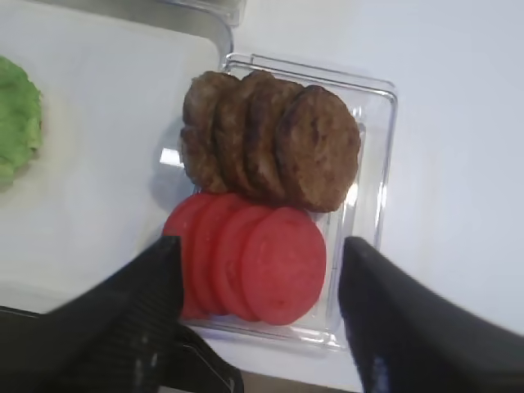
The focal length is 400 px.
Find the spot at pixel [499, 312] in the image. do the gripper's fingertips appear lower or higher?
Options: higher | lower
higher

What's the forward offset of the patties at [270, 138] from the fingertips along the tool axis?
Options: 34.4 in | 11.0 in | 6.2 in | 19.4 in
6.2 in

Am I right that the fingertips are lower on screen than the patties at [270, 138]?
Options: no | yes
yes

